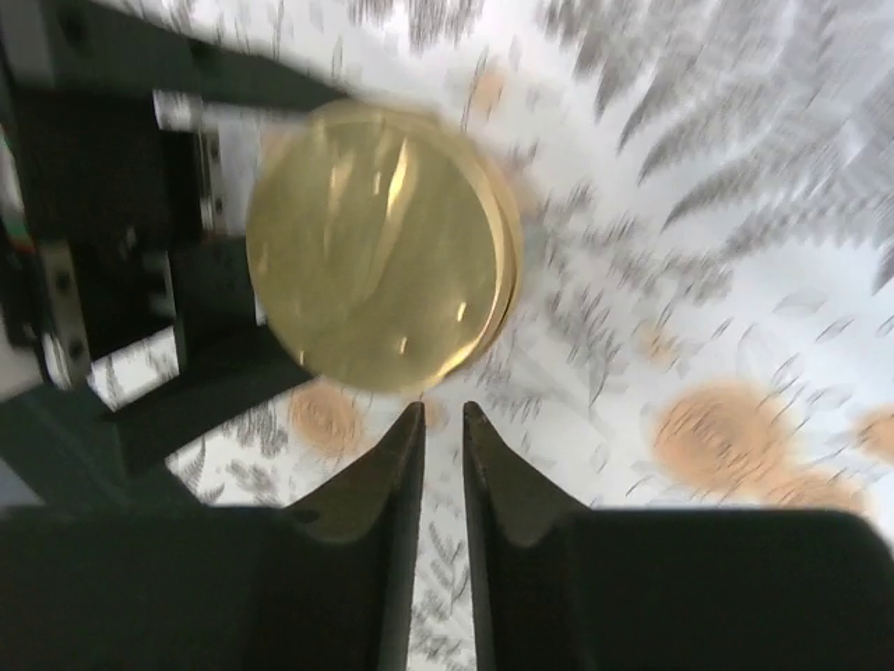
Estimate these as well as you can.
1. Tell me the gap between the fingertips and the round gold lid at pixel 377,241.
5.0 cm
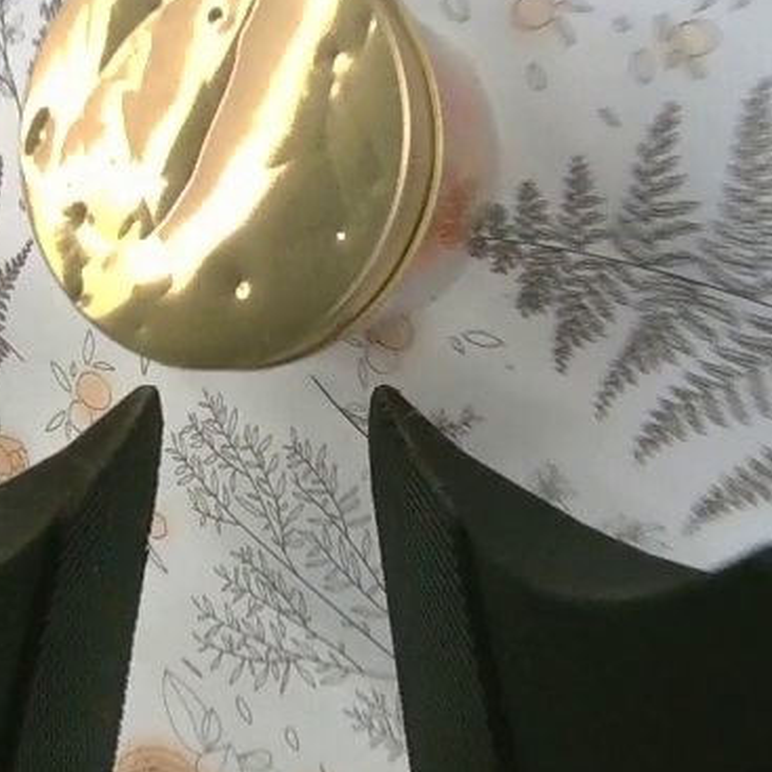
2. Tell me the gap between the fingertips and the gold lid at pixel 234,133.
4.8 cm
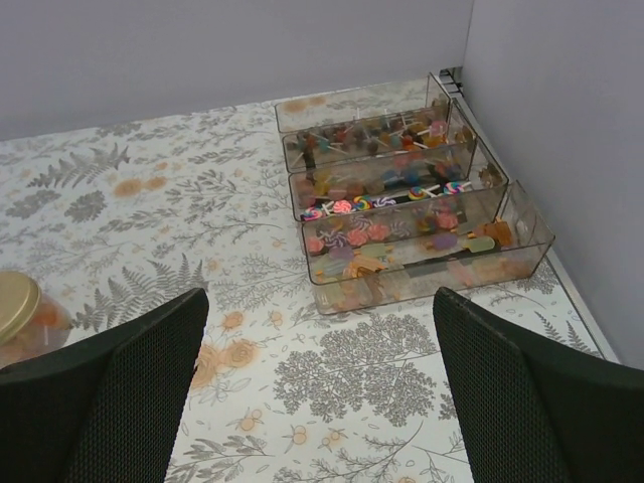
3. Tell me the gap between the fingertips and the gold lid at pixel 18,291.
36.7 cm
